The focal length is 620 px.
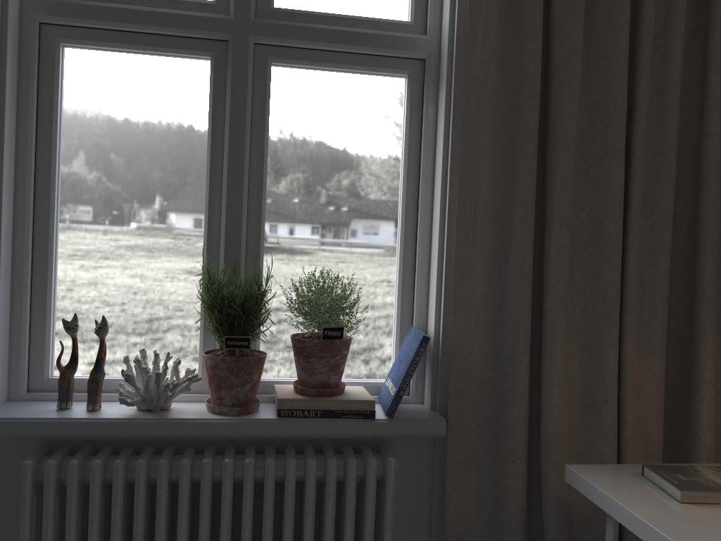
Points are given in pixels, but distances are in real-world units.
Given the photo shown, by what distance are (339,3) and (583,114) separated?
27.7 inches

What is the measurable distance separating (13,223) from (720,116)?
175 cm

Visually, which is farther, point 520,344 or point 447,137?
point 447,137

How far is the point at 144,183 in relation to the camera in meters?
1.61

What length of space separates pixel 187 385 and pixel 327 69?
0.89m

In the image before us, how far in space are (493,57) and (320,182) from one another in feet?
1.77

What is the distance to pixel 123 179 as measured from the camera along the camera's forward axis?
5.25 feet

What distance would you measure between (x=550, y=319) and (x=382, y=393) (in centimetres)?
47

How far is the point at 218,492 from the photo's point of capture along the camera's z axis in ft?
5.06

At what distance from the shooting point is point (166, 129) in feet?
5.30

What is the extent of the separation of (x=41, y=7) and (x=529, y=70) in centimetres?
118

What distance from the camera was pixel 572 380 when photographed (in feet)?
5.09

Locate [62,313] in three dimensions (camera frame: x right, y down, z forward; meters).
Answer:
(-0.76, 0.12, 1.59)

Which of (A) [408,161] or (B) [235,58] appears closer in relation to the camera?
(B) [235,58]

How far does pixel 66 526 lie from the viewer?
136cm

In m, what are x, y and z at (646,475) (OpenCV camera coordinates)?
(0.60, 0.43, 1.31)

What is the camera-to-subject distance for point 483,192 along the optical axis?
60.0 inches

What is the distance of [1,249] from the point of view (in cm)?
145

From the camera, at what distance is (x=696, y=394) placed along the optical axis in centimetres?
153

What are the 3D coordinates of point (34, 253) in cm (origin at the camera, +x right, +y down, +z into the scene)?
(-81, -4, 155)

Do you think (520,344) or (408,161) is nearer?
(520,344)
